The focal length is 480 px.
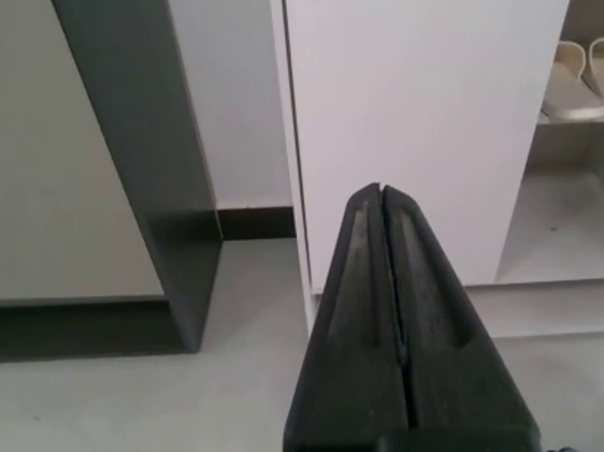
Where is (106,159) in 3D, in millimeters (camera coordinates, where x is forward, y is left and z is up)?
(601, 235, 81)

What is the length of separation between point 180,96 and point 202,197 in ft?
0.642

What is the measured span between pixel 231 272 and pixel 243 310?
96mm

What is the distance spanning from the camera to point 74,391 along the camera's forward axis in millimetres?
820

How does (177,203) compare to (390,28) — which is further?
(177,203)

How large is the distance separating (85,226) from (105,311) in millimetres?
283

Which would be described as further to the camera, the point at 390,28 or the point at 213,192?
the point at 213,192

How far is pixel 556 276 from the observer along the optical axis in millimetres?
713

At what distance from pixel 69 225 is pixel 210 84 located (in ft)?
1.147

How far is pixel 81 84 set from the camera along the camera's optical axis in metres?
0.541

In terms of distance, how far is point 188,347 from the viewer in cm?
83.2

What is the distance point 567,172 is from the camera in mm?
870

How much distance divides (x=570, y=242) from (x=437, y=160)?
0.343 meters

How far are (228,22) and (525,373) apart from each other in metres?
0.760

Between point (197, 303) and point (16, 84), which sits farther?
point (197, 303)

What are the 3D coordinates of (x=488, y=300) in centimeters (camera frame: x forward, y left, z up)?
(82.9, -33.3, -13.2)

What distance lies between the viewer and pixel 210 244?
0.969 m

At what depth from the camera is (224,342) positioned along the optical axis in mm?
866

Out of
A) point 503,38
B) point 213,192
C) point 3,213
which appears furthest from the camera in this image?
point 213,192

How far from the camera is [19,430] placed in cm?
77.8

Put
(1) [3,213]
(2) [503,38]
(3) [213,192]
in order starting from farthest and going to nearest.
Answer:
(3) [213,192] > (1) [3,213] > (2) [503,38]

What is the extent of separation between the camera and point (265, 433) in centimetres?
73.6

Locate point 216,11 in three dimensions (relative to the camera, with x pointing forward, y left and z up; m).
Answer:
(0.790, 0.137, 0.351)
